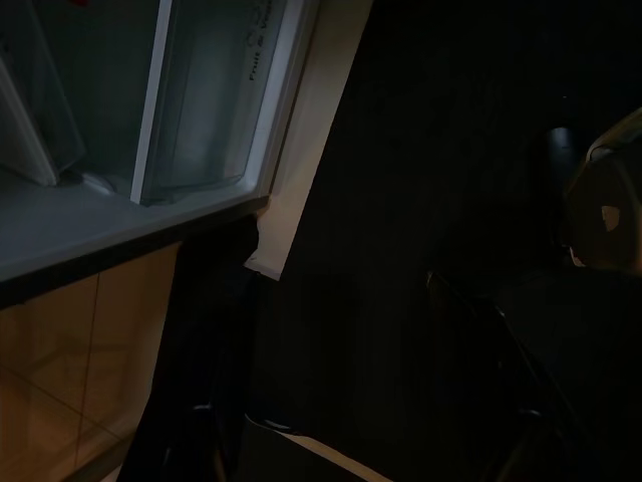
From where the picture was taken, pixel (407, 189) is about 618 millimeters away.
Relative to the camera, pixel (315, 234) sits at a depth of 679 millimeters.
From pixel (318, 75) to pixel (458, 172) it is 259 millimeters.
